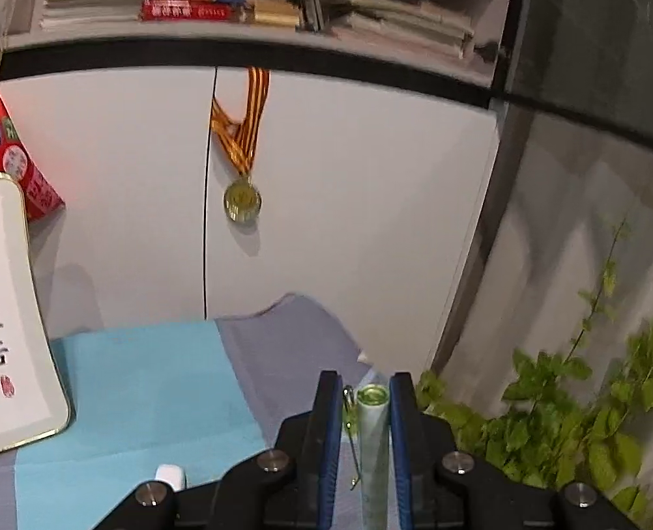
Operator: How far away does the spot at pixel column 247, row 211 sit from the point where this was shot?
Robot: Approximately 60.3 cm
Operator: Could you estimate how far the spot at pixel column 610, row 96 is from the camera?
Robot: Approximately 48.1 cm
Operator: How far from the camera would you say the spot at pixel column 299, row 510 is?
Robot: Approximately 6.5 cm
Operator: Need to know the nearer one: the spot at pixel column 335, row 139 or the spot at pixel column 164, row 383.
Robot: The spot at pixel column 164, row 383
Operator: The spot at pixel column 381, row 247 — depth?
Robot: Approximately 74.4 cm
Operator: how far is it the spot at pixel column 381, row 247 to the spot at pixel column 247, row 211
Robot: Approximately 26.9 cm
Operator: Depth reading at the spot at pixel column 642, row 407?
Robot: Approximately 45.1 cm
